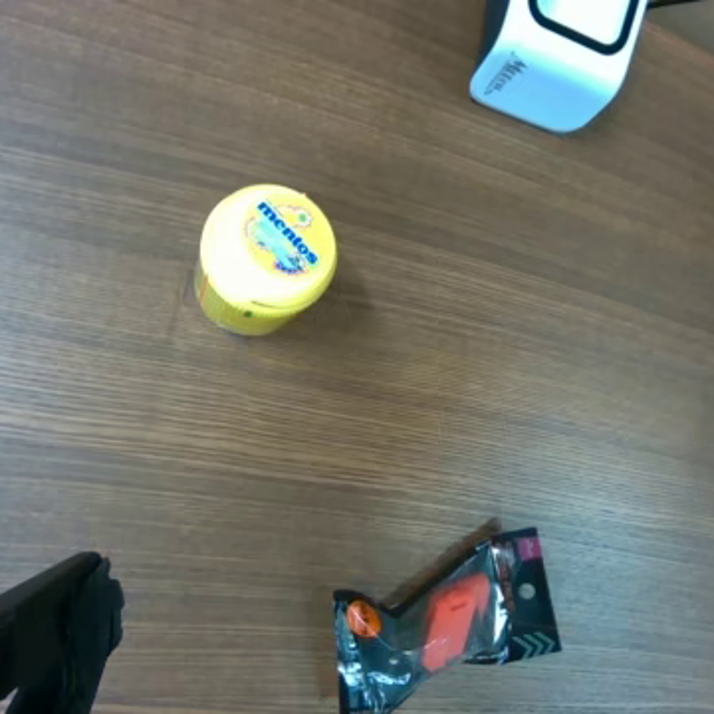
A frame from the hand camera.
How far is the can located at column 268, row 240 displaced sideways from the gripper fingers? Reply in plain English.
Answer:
The horizontal offset in the image from the tool tip to the can located at column 268, row 240 is 70 millimetres left.
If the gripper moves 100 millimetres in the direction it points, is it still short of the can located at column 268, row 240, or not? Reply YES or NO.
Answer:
YES
